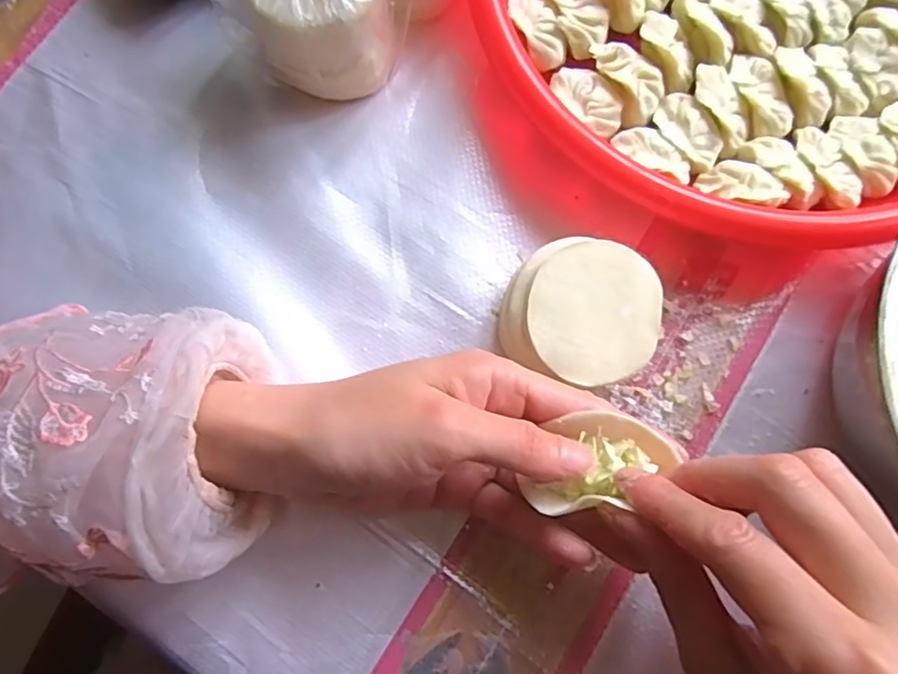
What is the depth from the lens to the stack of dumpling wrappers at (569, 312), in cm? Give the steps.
Edge pixels: (498, 312), (661, 312)
Actual size parallel to the image plane ≈ 7.4 cm
Size in the image = 661 - 498 = 163 px
Focal length ≈ 570 px
Distance from the camera = focal length * actual size / size in the image = 570 * 7.4 / 163 = 25.9 cm
